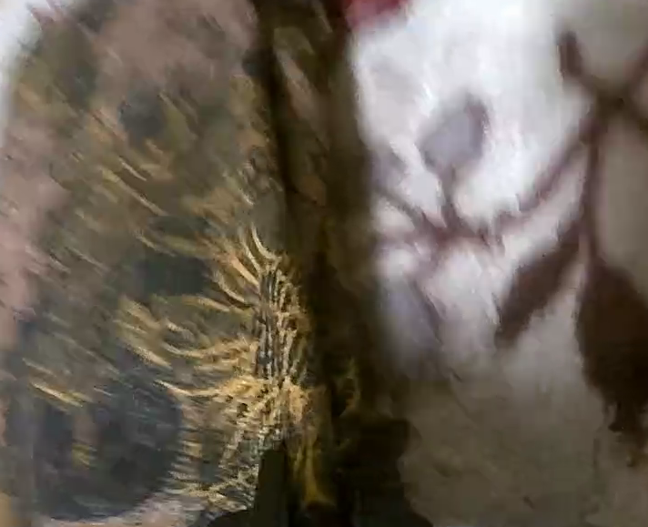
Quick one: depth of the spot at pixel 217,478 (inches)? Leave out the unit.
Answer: 4
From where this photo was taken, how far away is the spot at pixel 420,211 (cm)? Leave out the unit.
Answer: 14
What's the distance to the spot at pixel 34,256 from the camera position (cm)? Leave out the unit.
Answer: 19
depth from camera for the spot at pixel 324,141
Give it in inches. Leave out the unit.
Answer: 6
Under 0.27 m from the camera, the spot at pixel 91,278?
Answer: yes
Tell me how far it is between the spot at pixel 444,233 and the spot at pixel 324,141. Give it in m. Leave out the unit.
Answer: 0.04
